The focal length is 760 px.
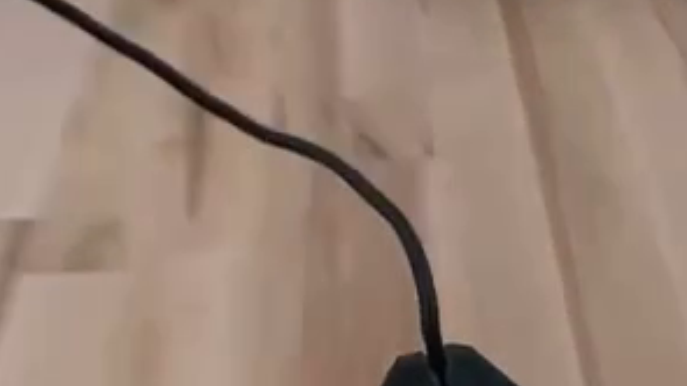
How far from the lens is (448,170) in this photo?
342 mm

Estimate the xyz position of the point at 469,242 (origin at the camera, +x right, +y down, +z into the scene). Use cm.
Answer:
(5.3, 2.1, 31.3)

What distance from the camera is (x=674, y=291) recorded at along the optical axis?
290mm

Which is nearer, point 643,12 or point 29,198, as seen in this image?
point 29,198

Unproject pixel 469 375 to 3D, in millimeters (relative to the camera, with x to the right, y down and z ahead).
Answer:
(16, 23, 95)

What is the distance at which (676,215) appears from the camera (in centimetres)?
31.6

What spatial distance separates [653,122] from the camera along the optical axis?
35.8 cm

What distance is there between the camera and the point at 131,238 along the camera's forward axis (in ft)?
1.066

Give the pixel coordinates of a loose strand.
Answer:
[173, 77]

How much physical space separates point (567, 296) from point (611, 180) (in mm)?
70

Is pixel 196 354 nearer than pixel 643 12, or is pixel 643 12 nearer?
pixel 196 354

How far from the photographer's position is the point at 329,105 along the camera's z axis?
1.240 ft

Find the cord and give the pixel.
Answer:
(427, 338)

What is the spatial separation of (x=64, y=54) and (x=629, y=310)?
1.037ft

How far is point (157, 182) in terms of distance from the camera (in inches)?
13.65

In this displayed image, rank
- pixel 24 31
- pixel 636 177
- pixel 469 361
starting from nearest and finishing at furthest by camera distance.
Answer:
1. pixel 469 361
2. pixel 636 177
3. pixel 24 31

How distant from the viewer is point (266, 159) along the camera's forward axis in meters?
0.354

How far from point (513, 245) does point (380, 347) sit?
74 mm

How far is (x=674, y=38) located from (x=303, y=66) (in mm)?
196
